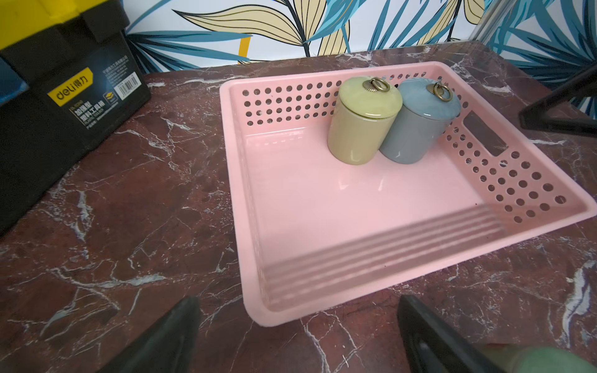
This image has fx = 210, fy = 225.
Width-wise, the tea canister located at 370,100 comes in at 7 centimetres.
